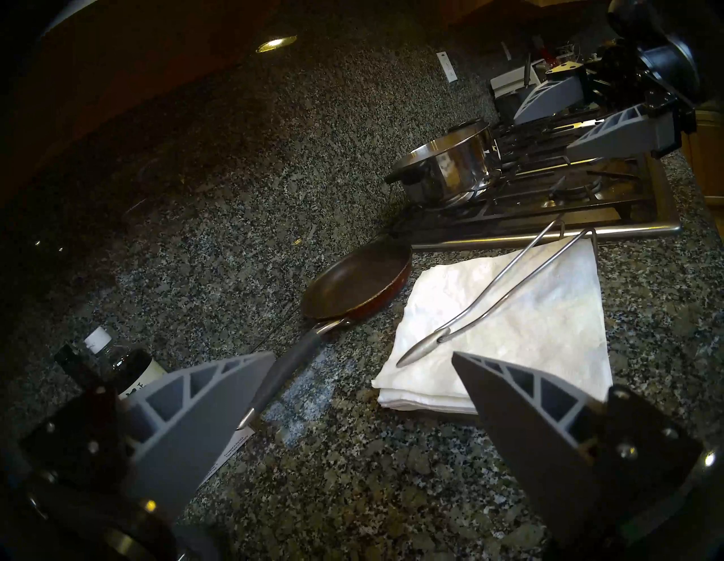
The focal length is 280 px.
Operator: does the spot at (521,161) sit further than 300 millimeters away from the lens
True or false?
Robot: True.
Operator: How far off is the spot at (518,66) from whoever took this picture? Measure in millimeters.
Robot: That's 1373 millimeters.
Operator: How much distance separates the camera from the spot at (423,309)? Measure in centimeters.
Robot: It's about 27.6 centimeters away.
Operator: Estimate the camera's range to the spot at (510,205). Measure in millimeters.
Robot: I'd say 414 millimeters.
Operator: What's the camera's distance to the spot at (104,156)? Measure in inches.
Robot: I'd estimate 13.2 inches.
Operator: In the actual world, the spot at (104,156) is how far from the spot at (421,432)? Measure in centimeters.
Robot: Straight line: 55.5 centimeters.
